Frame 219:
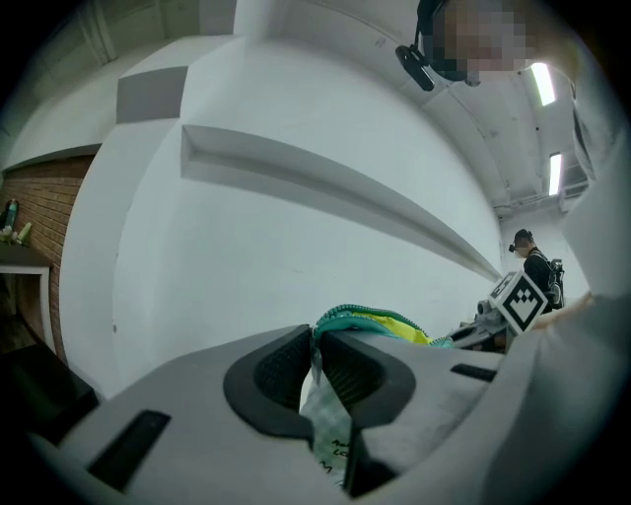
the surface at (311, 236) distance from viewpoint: 25.1 in.
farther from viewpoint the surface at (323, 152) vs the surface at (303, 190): The surface at (303, 190).
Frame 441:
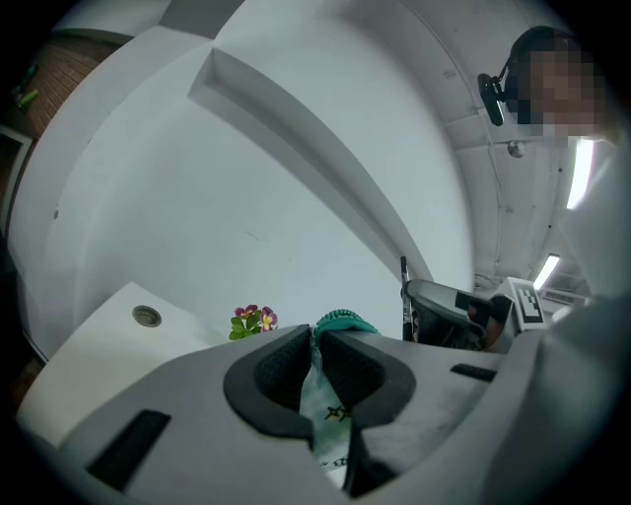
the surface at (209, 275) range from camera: 17.9 in.
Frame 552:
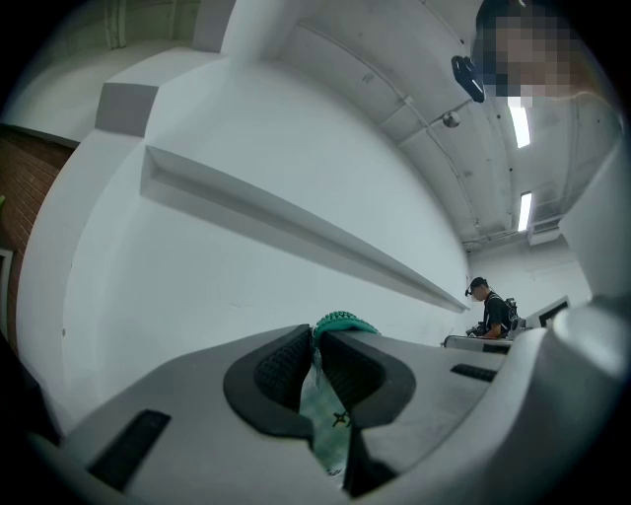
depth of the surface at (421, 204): 56.9 in.
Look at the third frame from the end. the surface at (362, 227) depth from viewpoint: 29.0 in.
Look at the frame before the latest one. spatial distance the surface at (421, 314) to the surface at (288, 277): 19.9 in.
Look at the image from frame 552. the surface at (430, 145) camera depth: 54.8 in.
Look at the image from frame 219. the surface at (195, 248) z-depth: 18.6 in.
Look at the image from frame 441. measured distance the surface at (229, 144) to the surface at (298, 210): 14.3 in.
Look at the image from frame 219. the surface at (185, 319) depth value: 16.9 in.
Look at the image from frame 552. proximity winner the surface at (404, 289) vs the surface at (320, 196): The surface at (320, 196).
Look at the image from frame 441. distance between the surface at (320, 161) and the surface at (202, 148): 18.5 in.
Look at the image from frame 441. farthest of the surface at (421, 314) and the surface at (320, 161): The surface at (320, 161).
